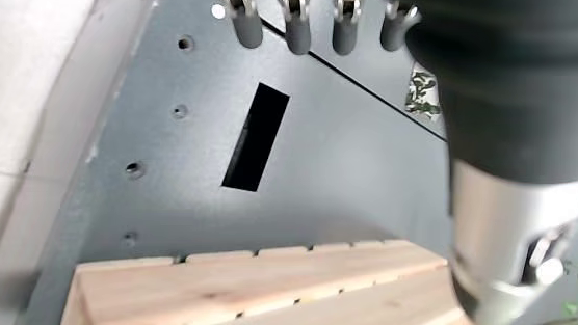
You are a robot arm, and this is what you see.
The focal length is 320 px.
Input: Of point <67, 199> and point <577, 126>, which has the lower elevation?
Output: The one that's lower is point <67, 199>.
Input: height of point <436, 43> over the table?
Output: Point <436, 43> is 232 millimeters above the table.
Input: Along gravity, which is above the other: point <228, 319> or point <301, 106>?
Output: The one that's higher is point <228, 319>.
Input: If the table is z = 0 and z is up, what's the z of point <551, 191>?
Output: Relative to the table, the height of point <551, 191> is 250 millimeters.
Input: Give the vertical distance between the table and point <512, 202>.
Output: Point <512, 202> is 243 millimeters above the table.
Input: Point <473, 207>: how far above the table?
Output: Point <473, 207> is 235 millimeters above the table.
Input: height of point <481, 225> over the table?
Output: Point <481, 225> is 236 millimeters above the table.
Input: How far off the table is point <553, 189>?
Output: Point <553, 189> is 250 millimeters above the table.
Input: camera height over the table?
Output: The lens's height over the table is 265 millimeters.
